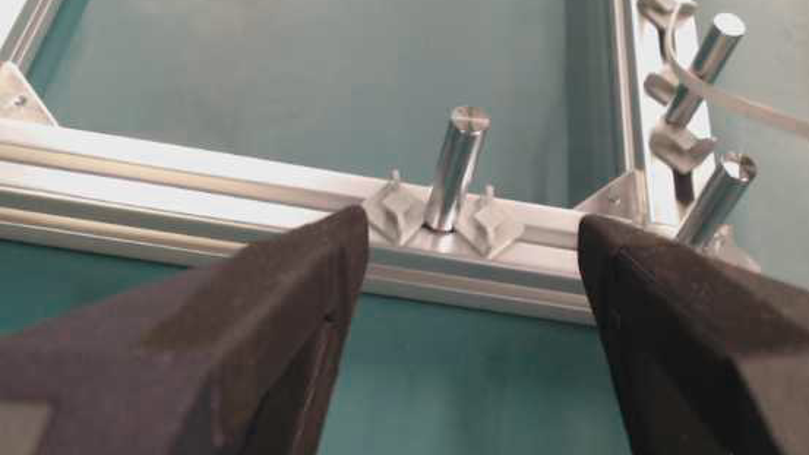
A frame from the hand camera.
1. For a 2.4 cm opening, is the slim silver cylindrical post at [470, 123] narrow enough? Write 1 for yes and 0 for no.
1
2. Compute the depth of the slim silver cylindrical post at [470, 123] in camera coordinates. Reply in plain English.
Along the camera's viewing axis, the slim silver cylindrical post at [470, 123] is 28.4 cm out.
